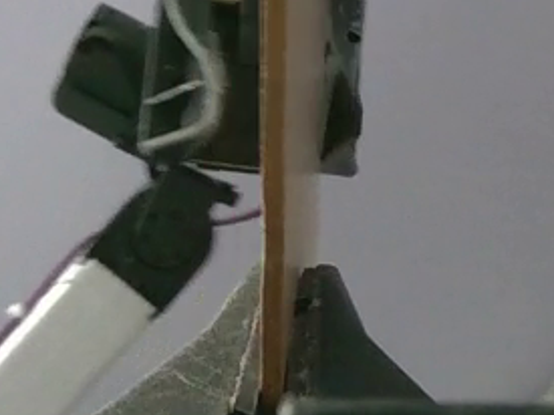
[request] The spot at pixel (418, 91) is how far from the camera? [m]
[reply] Estimated at 0.763 metres.
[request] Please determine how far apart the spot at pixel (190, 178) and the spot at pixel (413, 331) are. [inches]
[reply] Looks like 15.8 inches.
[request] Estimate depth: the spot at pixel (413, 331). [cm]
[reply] About 82.2 centimetres from the camera.
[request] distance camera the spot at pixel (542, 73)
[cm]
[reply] About 75.8 centimetres.
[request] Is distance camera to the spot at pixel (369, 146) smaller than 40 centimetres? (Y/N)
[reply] N.
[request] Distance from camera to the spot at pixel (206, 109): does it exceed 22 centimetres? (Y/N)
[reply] Y.
